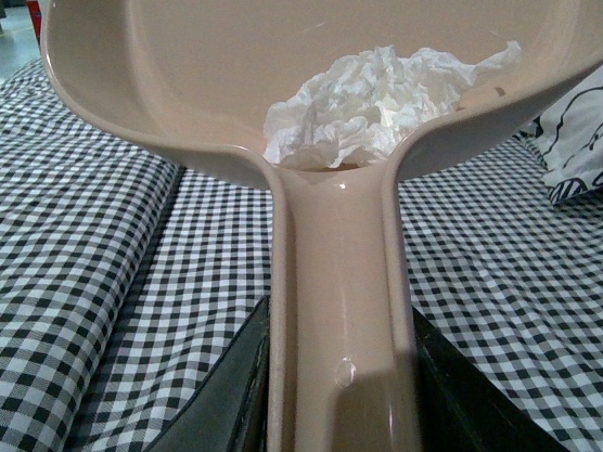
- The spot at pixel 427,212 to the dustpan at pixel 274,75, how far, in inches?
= 22.0
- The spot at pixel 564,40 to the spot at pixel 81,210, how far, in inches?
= 20.7
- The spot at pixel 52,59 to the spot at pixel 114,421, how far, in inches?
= 12.6
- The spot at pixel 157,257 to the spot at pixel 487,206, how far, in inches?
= 20.8
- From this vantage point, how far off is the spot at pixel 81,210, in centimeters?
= 53.1
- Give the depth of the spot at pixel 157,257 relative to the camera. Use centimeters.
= 57.5
